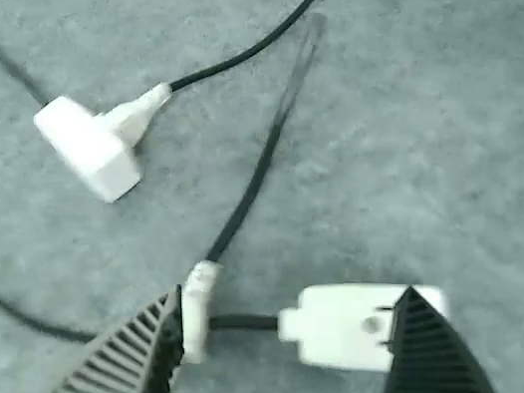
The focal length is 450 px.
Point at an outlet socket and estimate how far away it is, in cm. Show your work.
Pixel: (347, 326)
Opposite edges: (339, 368), (344, 284)
Apparent span = √((344 − 339)² + (368 − 284)²) = 84 px
Actual span ≈ 3.0 cm
Distance from the camera = focal length × actual span ÷ apparent span = 450 × 3.0 ÷ 84 = 16.1 cm
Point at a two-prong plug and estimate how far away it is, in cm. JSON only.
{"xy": [88, 154], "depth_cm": 19.1}
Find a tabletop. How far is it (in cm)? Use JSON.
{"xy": [452, 130], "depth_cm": 20.9}
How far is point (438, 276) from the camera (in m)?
0.182
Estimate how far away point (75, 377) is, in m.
0.088
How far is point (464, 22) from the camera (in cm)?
23.6
